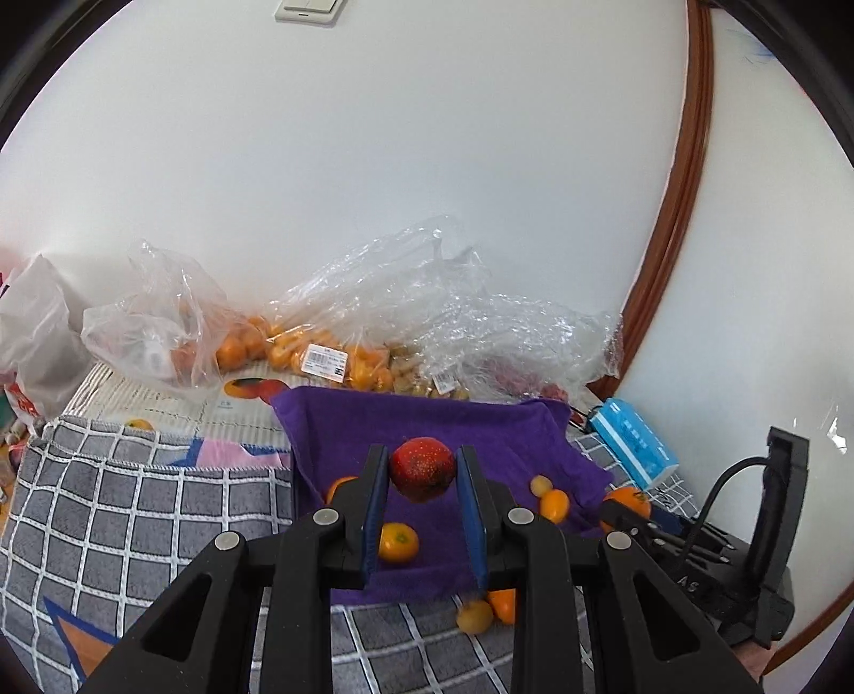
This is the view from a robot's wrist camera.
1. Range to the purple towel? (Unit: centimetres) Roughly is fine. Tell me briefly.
32 centimetres.
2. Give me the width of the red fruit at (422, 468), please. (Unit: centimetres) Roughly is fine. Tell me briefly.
Maybe 2 centimetres.
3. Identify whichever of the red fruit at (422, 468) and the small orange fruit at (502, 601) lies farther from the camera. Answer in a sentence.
I'd go with the small orange fruit.
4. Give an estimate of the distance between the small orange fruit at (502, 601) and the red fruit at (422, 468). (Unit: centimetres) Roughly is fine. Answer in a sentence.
That's roughly 17 centimetres.
